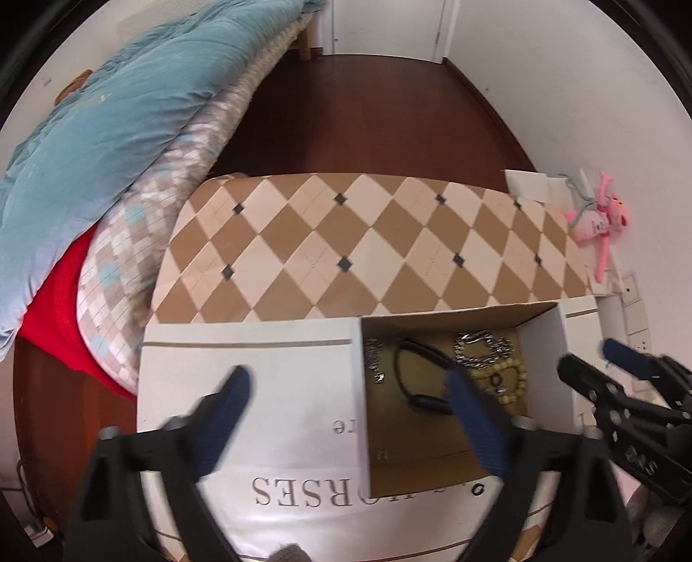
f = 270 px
Measured from the camera, the spot at (268, 306) is 24.3 centimeters away.
Measured from the camera, the spot at (152, 384) is 20.9 centimeters away.
Measured from the camera, the spot at (343, 164) is 91.3 centimeters away.
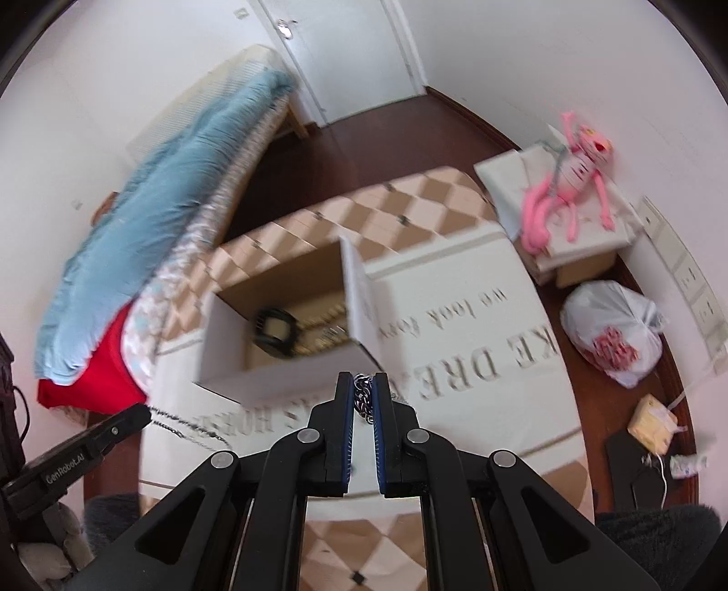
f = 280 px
Measured from the camera, the spot at (429, 250) is 31.5 centimeters away.
Measured from the camera, the spot at (216, 287) is 43.2 centimeters away.
Measured from the camera, the spot at (467, 315) is 25.8 centimeters away.
